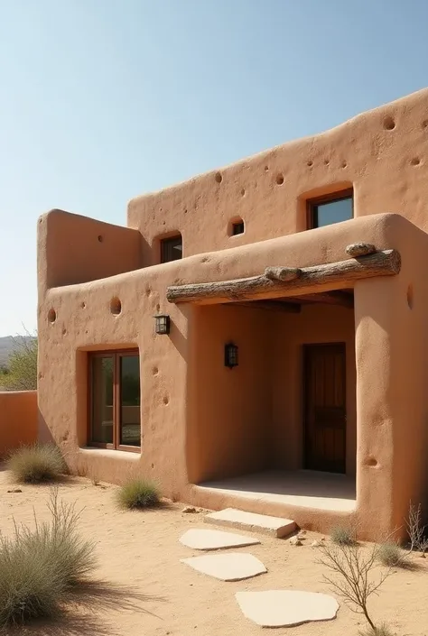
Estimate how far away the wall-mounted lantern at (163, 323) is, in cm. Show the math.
Edge pixels: (162, 314), (162, 334)
Real size ≈ 28.6 cm
Apparent size = 334 − 314 = 20 px
Focal length ≈ 590 px
Depth = focal length × real size ÷ apparent size = 590 × 28.6 ÷ 20 = 843.7 cm
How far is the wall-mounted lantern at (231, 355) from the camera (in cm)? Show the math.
Edge pixels: (231, 341), (231, 369)
Real size ≈ 38.8 cm
Apparent size = 369 − 341 = 28 px
Depth = focal length × real size ÷ apparent size = 590 × 38.8 ÷ 28 = 817.6 cm
